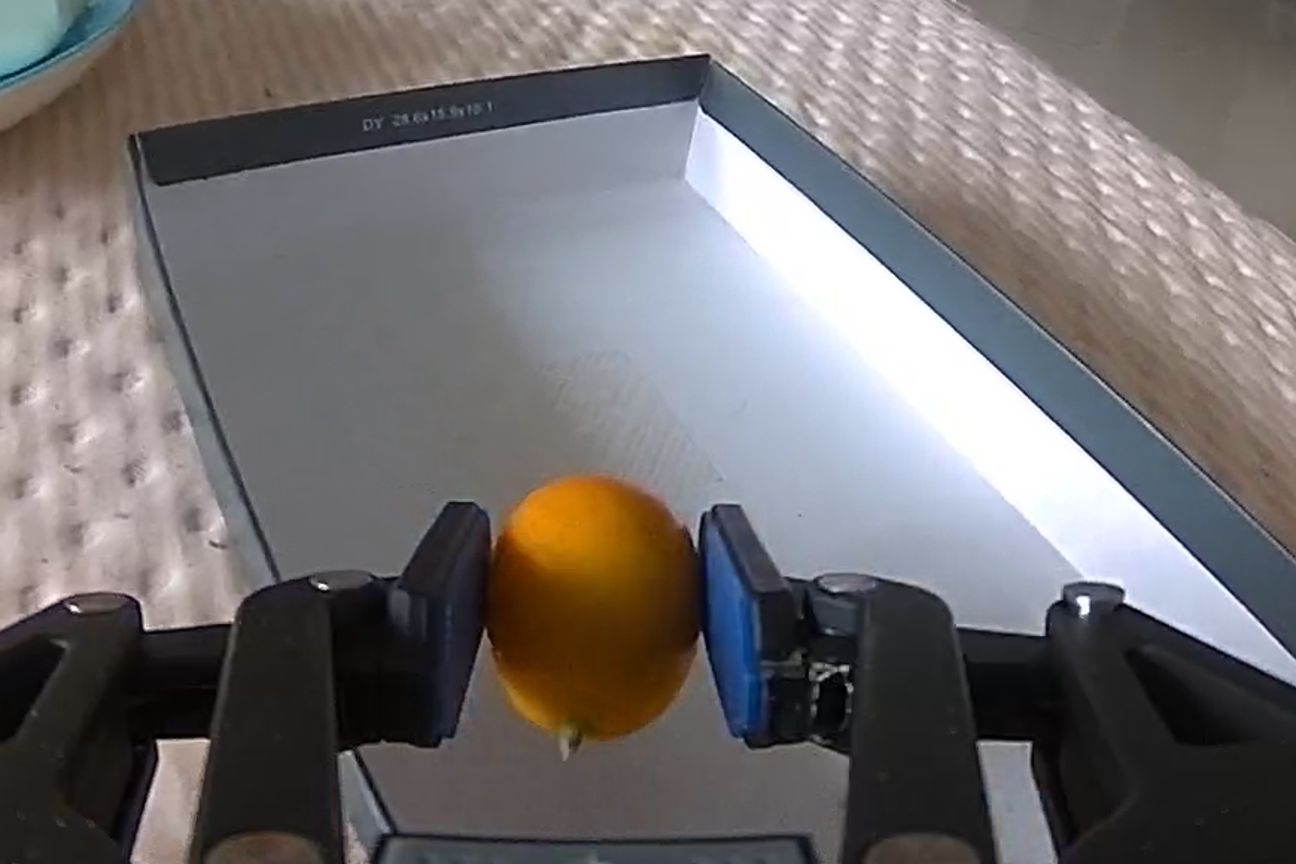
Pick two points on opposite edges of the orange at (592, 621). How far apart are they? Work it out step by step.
Physical size: about 3.5 cm
Edge pixels: (592, 475), (592, 739)
Apparent size = 739 - 475 = 264 px
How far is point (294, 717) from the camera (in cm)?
7.7
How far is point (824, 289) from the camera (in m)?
0.298
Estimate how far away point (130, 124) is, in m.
0.336
